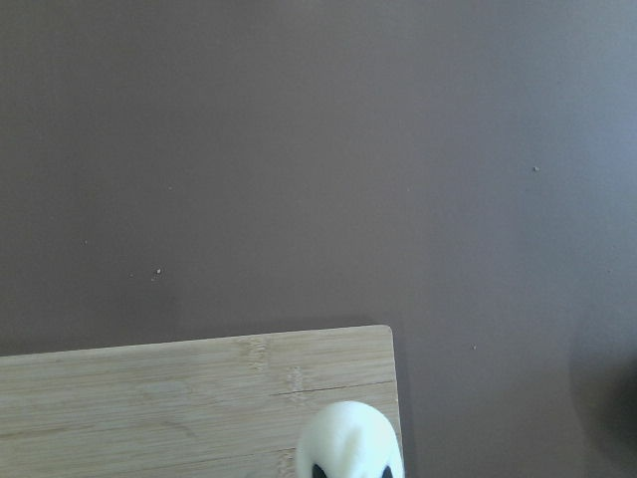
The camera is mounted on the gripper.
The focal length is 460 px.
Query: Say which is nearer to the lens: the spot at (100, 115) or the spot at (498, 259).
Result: Going with the spot at (100, 115).
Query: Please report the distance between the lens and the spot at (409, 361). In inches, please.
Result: Close to 12.2 inches.
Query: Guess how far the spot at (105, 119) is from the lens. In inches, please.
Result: About 11.4 inches from the camera.
